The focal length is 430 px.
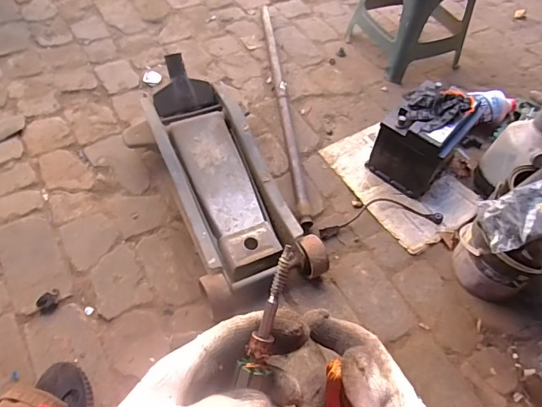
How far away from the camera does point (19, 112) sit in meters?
1.142

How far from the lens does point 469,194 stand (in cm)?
108.6

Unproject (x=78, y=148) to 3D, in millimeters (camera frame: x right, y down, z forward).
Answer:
(-487, -139, 1095)

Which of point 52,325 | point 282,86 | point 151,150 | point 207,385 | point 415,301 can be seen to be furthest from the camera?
point 282,86

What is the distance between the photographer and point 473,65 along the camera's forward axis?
1381mm

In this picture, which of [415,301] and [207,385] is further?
[415,301]

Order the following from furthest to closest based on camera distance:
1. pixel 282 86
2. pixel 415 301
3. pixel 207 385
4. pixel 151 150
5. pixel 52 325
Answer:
pixel 282 86 > pixel 151 150 > pixel 415 301 > pixel 52 325 > pixel 207 385

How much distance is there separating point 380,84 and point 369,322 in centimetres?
75.3

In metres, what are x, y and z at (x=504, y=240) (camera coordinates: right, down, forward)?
(0.421, 0.067, 0.768)

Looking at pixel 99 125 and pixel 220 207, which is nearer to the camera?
pixel 220 207

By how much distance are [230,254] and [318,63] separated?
0.766 meters

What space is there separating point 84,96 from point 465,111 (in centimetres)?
99.9

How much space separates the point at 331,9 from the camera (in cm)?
152.1

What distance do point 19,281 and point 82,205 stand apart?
211 millimetres

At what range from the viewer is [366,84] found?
4.308 ft

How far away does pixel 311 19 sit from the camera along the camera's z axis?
148.2 cm

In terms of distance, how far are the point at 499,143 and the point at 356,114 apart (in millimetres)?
387

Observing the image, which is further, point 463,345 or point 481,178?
point 481,178

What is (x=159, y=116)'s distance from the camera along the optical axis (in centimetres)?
99.8

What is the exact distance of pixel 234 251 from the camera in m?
0.874

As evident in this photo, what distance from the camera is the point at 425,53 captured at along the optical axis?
1350 millimetres

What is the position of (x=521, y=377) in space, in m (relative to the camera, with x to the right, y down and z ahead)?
(0.492, 0.340, 0.839)

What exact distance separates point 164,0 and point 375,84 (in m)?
0.790
